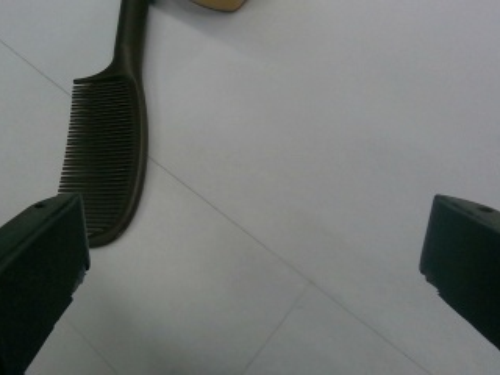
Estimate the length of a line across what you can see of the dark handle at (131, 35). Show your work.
Physical span: about 1.7 cm
Edges: (118, 34), (144, 37)
Apparent span = sqrt((144 - 118)^2 + (37 - 34)^2) = 26 px
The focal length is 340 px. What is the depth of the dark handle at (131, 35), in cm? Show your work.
Depth = focal length * physical span / apparent span = 340 * 1.7 / 26 = 22.2 cm
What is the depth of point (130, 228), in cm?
18.6
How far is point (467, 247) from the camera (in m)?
0.078
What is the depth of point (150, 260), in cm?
17.9
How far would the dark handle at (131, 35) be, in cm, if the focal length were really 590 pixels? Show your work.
Depth = focal length * physical span / apparent span = 590 * 1.7 / 26 = 38.6 cm
